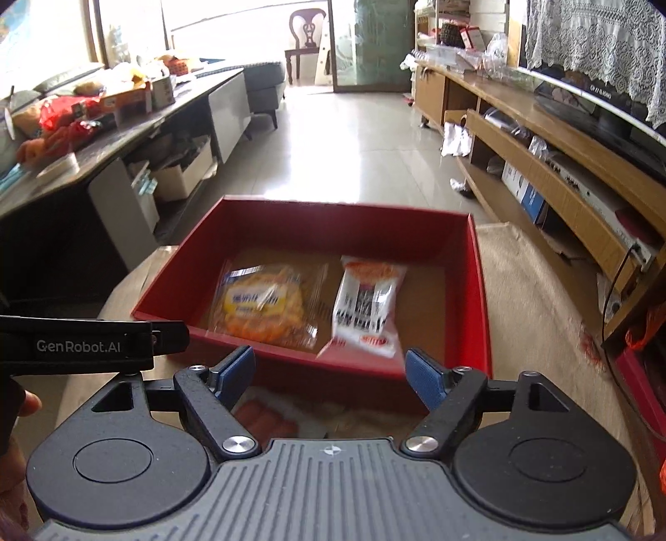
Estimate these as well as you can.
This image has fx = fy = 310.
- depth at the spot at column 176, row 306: 27.3 cm
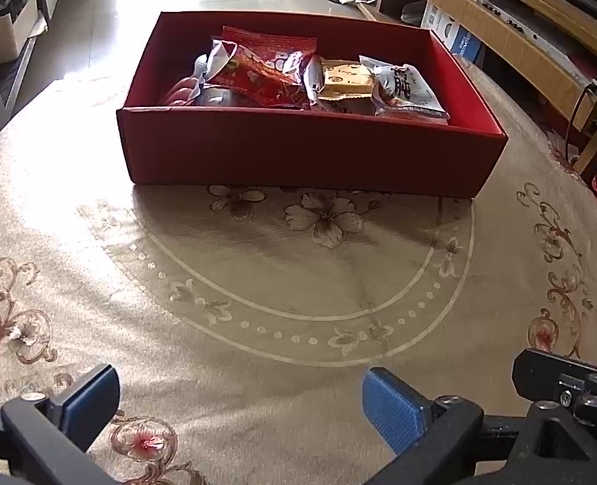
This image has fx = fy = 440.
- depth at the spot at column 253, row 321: 25.9 cm
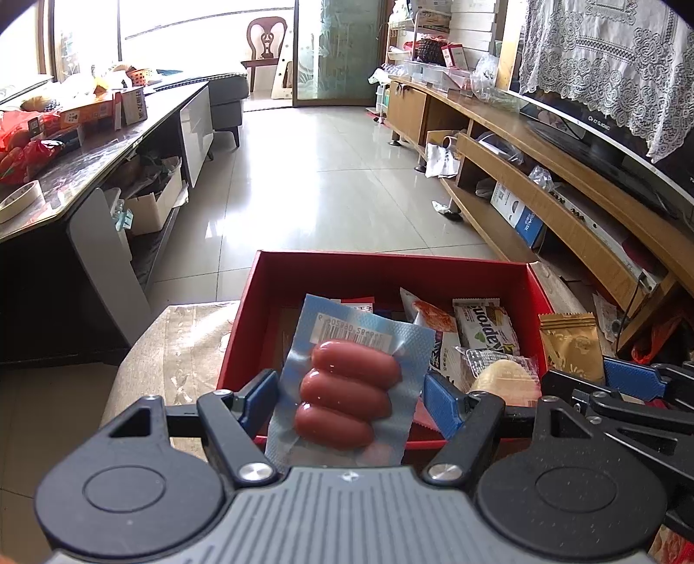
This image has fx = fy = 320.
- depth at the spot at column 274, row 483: 5.8 cm
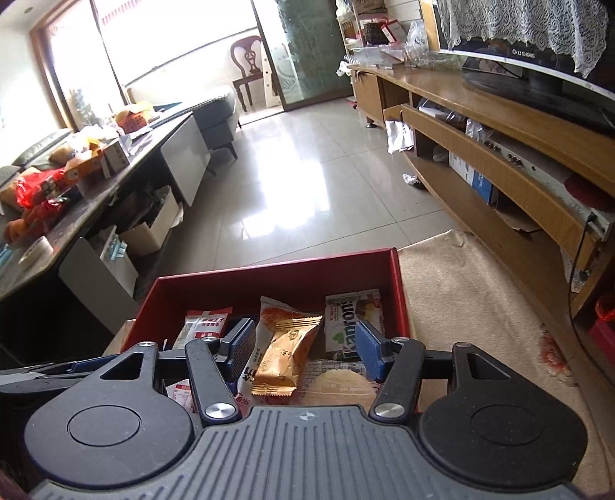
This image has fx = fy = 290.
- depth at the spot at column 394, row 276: 23.4 cm
